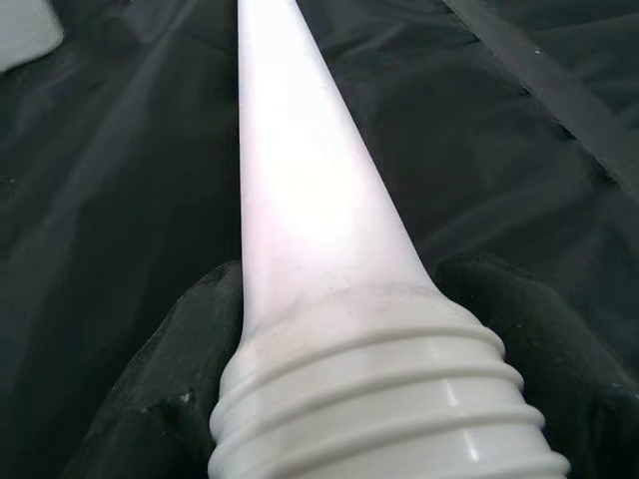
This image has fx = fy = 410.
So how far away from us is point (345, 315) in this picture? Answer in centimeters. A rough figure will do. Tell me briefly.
Point (345, 315) lies at roughly 6 cm from the camera.
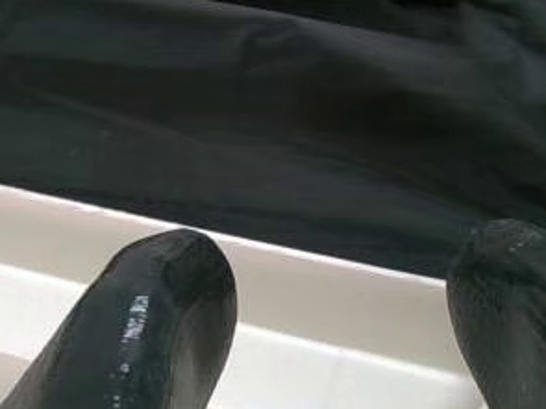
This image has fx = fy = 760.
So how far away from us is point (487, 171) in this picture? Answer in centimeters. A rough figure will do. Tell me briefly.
Point (487, 171) lies at roughly 27 cm from the camera.
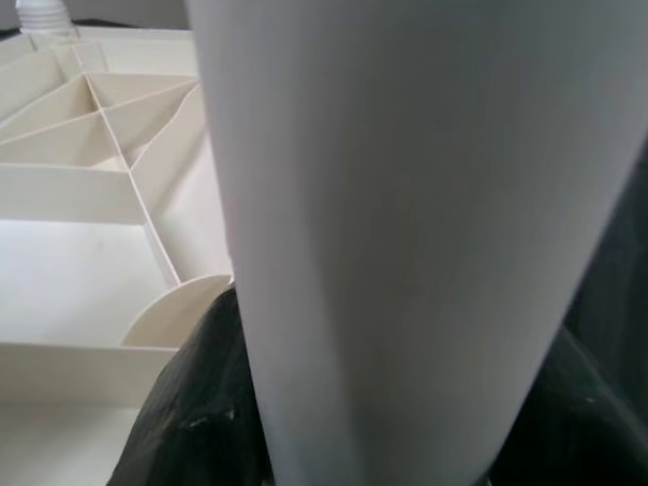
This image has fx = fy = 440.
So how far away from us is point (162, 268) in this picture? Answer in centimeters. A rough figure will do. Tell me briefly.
Point (162, 268) lies at roughly 21 cm from the camera.
